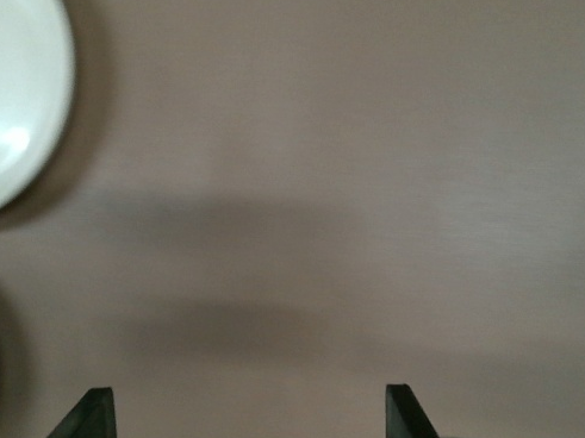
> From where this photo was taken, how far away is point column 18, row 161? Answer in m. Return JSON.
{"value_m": 0.297}
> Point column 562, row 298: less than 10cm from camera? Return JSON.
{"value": false}
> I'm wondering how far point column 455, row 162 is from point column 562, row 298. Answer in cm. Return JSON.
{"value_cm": 10.0}
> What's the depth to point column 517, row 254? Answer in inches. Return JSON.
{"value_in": 10.7}
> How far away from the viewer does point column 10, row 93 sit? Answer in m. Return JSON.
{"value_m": 0.298}
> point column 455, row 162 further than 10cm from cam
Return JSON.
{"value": true}
